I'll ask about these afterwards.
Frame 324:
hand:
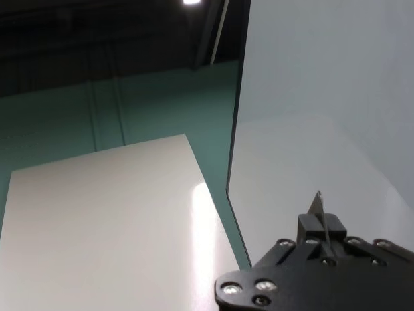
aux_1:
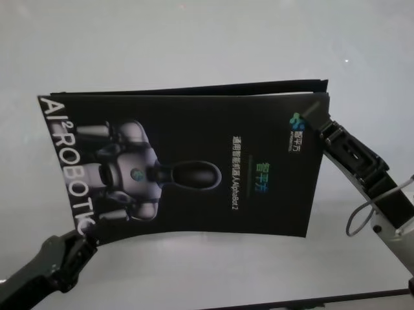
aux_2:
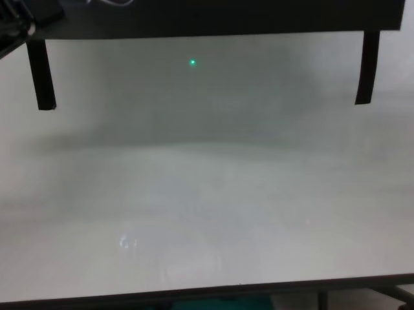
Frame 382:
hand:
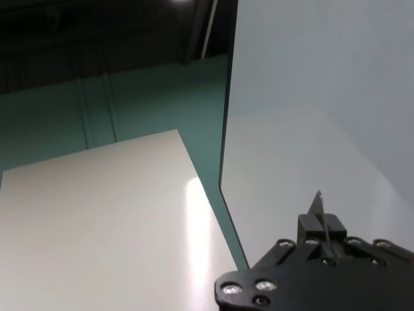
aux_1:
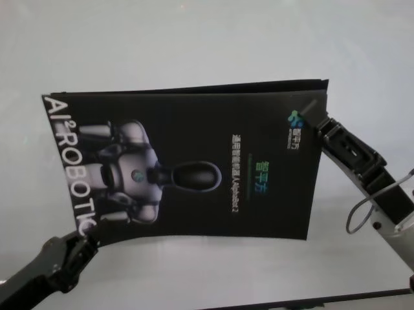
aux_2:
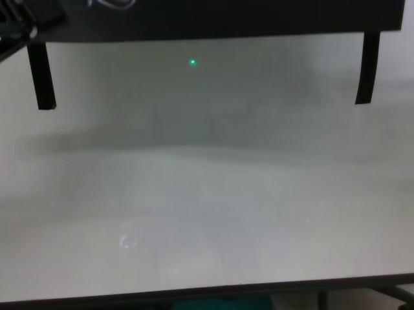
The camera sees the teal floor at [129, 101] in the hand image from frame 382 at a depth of 2.1 meters.
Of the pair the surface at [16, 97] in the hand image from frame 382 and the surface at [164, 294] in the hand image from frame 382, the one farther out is the surface at [16, 97] in the hand image from frame 382.
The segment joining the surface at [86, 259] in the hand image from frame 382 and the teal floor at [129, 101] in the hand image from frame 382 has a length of 0.9 meters.
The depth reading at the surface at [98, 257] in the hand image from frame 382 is 1.4 meters.
